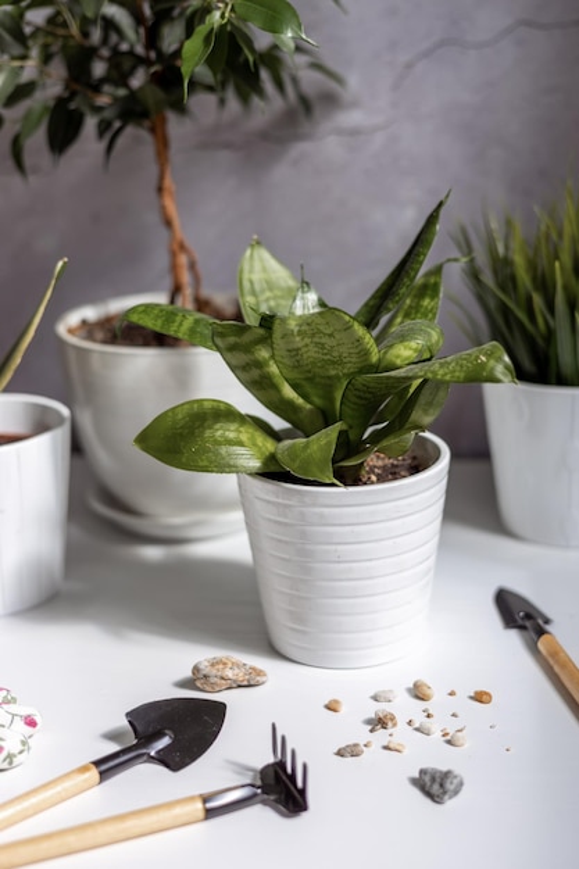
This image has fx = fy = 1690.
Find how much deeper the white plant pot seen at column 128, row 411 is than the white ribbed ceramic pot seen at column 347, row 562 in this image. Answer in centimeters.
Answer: 17
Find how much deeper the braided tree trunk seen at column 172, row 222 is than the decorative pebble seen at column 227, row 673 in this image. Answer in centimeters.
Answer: 21
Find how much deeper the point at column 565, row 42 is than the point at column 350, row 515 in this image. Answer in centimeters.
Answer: 28
